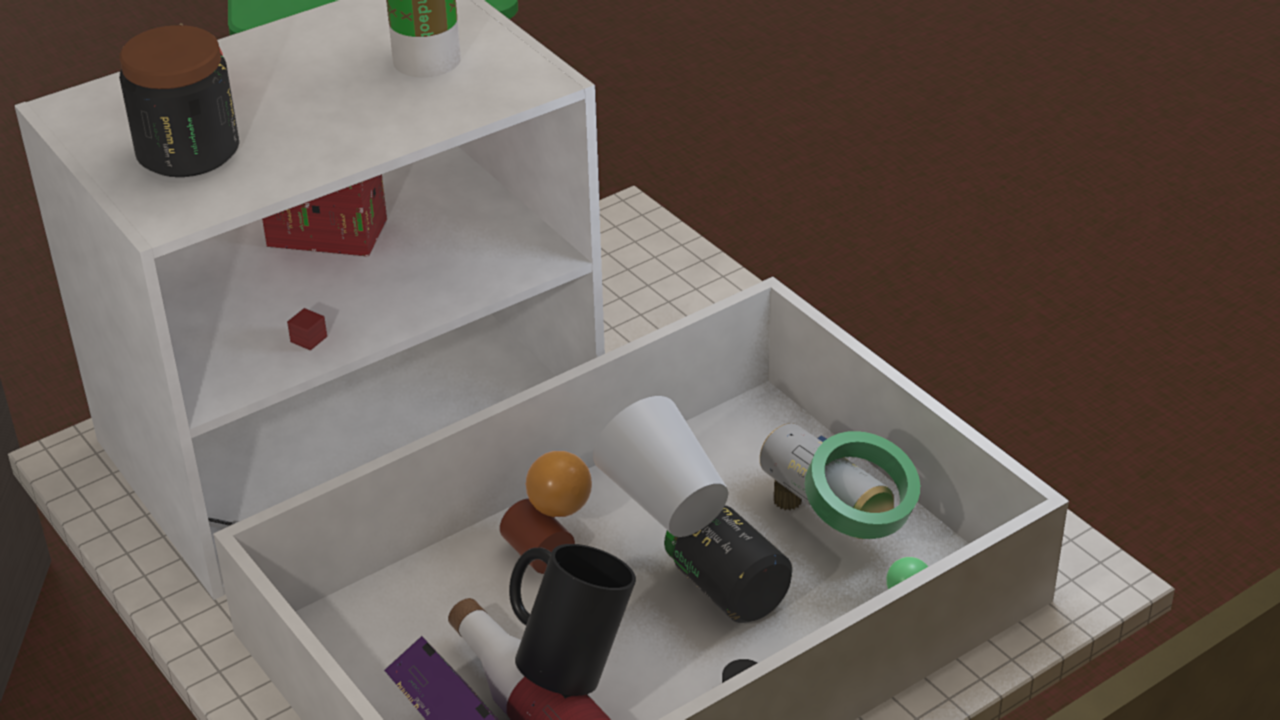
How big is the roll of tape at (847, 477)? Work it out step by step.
Real size ≈ 9.7 cm
Endpoints: (812, 460), (912, 510)
Size in the image = √((912 - 812)² + (510 - 460)²) = 112 px
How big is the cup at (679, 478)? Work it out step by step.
Real size ≈ 12.3 cm
Endpoints: (616, 415), (716, 515)
Size in the image = √((716 - 616)² + (515 - 415)²) = 141 px
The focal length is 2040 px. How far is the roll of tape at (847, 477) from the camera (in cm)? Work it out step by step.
Depth = focal length · real size / size in the image = 2040 · 9.7 / 112 = 176.7 cm
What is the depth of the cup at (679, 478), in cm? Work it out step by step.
Depth = focal length · real size / size in the image = 2040 · 12.3 / 141 = 178.0 cm
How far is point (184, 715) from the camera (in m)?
2.604
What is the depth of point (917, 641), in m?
1.690
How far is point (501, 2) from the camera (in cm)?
310.1
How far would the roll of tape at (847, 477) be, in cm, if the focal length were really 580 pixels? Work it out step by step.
Depth = focal length · real size / size in the image = 580 · 9.7 / 112 = 50.2 cm
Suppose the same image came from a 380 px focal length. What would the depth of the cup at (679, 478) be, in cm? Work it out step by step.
Depth = focal length · real size / size in the image = 380 · 12.3 / 141 = 33.1 cm
